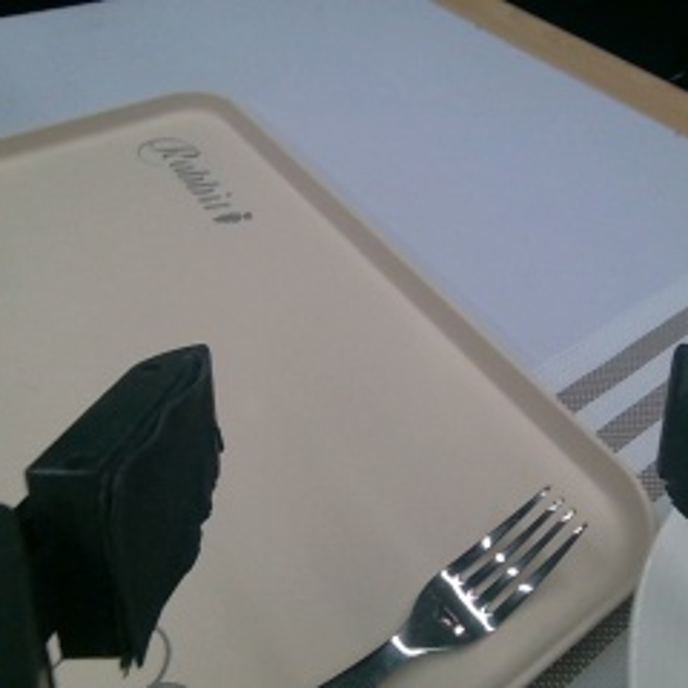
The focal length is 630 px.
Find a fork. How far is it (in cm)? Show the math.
Pixel: (462, 609)
Endpoints: (431, 579), (481, 634)
Apparent size = √((481 − 431)² + (634 − 579)²) = 74 px
Actual size ≈ 2.3 cm
Depth = focal length × actual size ÷ apparent size = 630 × 2.3 ÷ 74 = 19.6 cm
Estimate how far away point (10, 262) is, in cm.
30.1
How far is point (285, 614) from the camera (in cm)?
19.9
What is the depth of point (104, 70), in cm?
44.1
